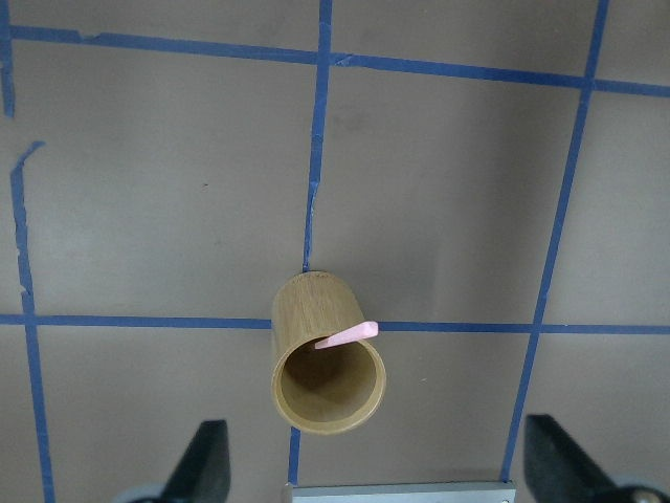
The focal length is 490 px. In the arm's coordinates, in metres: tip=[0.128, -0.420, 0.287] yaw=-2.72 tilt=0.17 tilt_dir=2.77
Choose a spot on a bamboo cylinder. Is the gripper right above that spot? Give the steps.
Bamboo cylinder: at (326, 367)
Going straight down, the gripper lands at: (313, 243)
Error right in the picture ≈ 0.005 m
Error up in the picture ≈ -0.104 m
Picture right, in the arm's axes = (cos(yaw), sin(yaw)) = (cos(-2.72), sin(-2.72)) = (-0.912, -0.409)
Picture up, in the arm's axes = (-sin(yaw), cos(yaw)) = (0.409, -0.912)
Move = error right × picture right + error up × picture up = 0.005 × (-0.912, -0.409) + (-0.104) × (0.409, -0.912) = (-0.047, 0.093) m
Goal = tip + move = (0.128, -0.420) + (-0.047, 0.093) = (0.081, -0.327) m
Distance to move = √((-0.047)² + 0.093²) = 0.104 m
Lined up (within 0.02 m)? 0.104 ≥ 0.02, so no
